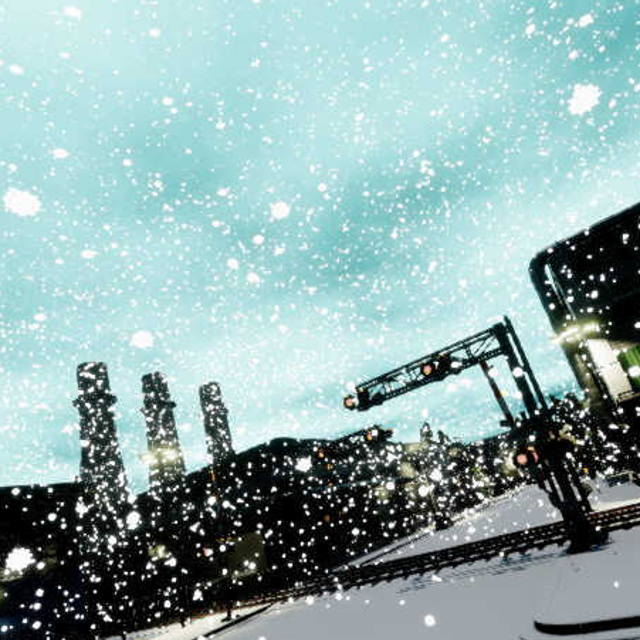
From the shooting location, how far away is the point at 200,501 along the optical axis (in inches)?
1560

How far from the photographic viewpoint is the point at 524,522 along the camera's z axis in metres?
30.9

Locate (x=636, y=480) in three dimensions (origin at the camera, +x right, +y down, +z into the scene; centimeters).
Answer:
(1432, 737, 1950)

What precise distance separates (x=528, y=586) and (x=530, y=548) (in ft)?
18.5

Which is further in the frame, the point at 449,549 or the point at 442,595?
the point at 449,549

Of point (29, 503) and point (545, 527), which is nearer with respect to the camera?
point (545, 527)

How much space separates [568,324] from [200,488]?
32.6 m

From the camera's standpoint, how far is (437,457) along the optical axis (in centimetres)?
6857

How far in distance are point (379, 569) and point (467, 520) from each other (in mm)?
29944

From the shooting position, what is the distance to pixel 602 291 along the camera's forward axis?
2703 centimetres

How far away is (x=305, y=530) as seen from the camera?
34.1 m

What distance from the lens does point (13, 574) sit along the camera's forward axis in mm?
26846

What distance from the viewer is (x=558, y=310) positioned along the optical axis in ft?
93.9

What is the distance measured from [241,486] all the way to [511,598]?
28.9 metres

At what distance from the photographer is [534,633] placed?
8.77m

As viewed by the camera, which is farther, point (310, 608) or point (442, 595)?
point (310, 608)

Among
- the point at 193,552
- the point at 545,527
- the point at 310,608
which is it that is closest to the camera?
the point at 310,608

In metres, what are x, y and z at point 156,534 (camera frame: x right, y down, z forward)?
(-15.63, 20.83, 41.56)

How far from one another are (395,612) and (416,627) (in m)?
2.92

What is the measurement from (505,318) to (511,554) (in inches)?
397

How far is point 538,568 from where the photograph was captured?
15.1 meters

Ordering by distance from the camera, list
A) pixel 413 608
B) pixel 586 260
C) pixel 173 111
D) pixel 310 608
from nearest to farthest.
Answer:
pixel 173 111 → pixel 413 608 → pixel 310 608 → pixel 586 260

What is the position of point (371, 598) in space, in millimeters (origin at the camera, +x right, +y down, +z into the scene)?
(2217, 12131, 18237)
